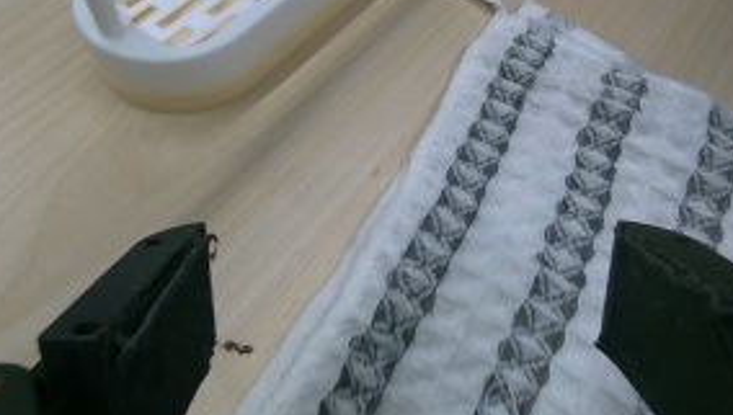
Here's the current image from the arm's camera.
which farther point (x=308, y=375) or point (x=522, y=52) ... point (x=522, y=52)
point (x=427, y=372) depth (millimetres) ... 149
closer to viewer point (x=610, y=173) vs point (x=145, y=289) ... point (x=145, y=289)
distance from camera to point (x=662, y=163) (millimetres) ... 184
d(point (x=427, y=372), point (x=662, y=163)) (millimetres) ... 106
